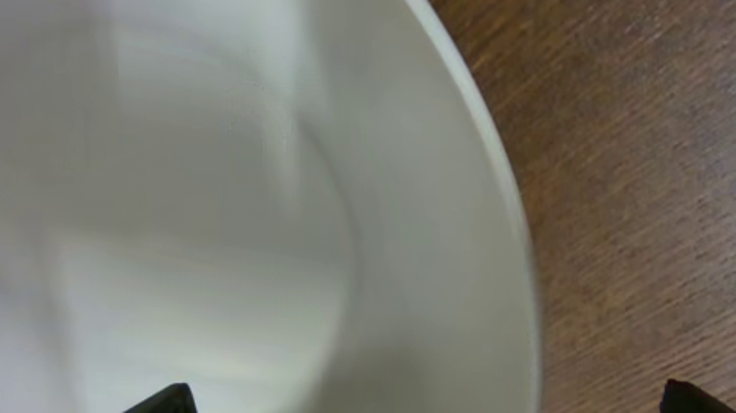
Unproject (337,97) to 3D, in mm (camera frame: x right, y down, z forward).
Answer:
(-6, -25, 119)

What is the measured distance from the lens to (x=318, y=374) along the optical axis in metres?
0.147

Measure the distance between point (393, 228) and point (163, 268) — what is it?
0.070 meters

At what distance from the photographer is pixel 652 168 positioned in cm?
10.6

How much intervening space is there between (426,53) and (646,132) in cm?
5.0

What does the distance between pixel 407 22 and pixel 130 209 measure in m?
0.091

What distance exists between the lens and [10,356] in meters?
0.178

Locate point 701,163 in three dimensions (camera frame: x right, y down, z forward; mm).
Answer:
(72, -9, 103)

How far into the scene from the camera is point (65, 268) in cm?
16.0

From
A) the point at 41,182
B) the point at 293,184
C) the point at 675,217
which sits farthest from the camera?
the point at 41,182

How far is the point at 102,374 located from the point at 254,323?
0.061 m

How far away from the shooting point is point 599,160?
0.109 meters

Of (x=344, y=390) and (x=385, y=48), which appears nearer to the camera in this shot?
(x=385, y=48)

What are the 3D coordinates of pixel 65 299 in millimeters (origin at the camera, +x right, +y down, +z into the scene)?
(-92, 29, 165)

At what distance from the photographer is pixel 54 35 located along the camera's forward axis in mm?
135

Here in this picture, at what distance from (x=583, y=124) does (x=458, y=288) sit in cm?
4.8

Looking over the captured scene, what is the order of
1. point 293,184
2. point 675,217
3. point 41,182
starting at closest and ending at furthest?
point 675,217
point 293,184
point 41,182

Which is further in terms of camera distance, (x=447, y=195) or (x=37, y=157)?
(x=37, y=157)

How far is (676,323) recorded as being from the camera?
0.116m

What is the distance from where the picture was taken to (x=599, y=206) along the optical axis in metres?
0.112

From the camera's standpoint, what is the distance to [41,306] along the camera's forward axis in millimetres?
168
